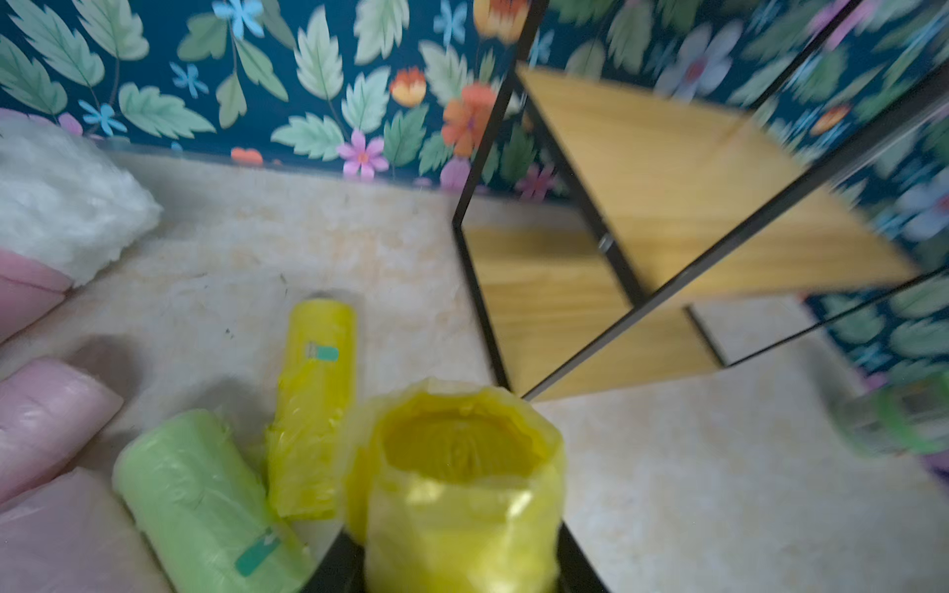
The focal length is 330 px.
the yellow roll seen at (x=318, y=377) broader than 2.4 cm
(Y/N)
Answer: Y
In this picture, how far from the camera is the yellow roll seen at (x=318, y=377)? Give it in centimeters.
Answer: 23.0 cm
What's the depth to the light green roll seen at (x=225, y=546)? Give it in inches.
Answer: 6.7 in
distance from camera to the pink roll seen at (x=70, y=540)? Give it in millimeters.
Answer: 162 mm
